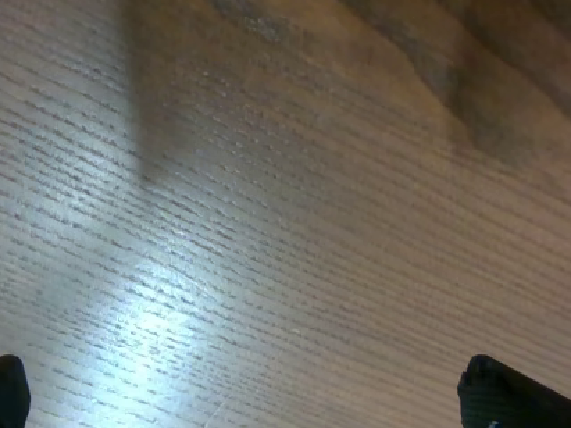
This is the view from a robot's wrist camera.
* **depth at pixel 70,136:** 13 cm
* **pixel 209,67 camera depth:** 13 cm
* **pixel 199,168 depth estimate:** 14 cm
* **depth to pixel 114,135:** 13 cm
